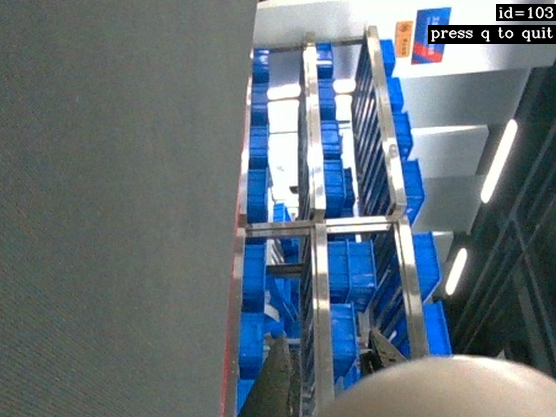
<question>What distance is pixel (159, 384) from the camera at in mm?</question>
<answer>roughly 453 mm</answer>
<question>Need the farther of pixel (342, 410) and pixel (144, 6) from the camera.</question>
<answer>pixel (144, 6)</answer>
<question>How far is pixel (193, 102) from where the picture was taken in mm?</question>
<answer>roughly 636 mm</answer>
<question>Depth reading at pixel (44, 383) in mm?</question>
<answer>roughly 269 mm</answer>
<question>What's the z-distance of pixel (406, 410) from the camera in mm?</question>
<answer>roughly 78 mm</answer>
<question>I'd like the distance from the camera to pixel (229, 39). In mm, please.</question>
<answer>roughly 877 mm</answer>
